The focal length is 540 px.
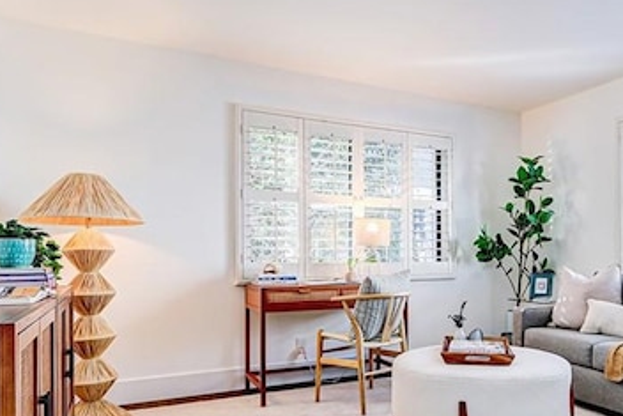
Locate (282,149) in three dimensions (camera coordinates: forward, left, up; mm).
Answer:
(4519, 202, 459)

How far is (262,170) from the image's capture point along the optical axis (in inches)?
175

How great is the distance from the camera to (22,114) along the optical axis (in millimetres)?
3919

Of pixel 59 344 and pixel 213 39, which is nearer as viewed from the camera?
pixel 59 344

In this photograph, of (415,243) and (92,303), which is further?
(415,243)

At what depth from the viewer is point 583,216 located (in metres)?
4.60

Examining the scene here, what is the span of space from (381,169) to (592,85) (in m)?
2.03

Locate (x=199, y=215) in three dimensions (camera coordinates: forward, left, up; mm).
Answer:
(4243, 799, -68)

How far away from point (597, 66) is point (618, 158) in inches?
32.0

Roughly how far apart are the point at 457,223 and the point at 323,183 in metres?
1.47

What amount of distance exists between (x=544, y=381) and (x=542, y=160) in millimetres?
3279

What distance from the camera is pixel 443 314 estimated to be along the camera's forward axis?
16.5 ft

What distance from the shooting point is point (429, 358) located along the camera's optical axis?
2848 millimetres

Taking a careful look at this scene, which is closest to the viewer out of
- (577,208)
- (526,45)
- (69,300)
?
(69,300)

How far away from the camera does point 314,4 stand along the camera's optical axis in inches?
134

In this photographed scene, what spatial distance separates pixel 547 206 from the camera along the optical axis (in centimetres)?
488

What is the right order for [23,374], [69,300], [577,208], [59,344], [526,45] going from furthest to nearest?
[577,208], [526,45], [69,300], [59,344], [23,374]

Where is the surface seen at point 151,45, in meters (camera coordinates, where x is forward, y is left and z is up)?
(4.23, 1.09, 1.14)

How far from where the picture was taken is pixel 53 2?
3.65 meters

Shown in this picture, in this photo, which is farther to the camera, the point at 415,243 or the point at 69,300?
the point at 415,243

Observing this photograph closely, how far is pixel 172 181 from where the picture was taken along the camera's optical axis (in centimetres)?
420

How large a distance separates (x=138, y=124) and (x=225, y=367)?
1869 mm

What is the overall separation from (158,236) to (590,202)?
11.9 feet
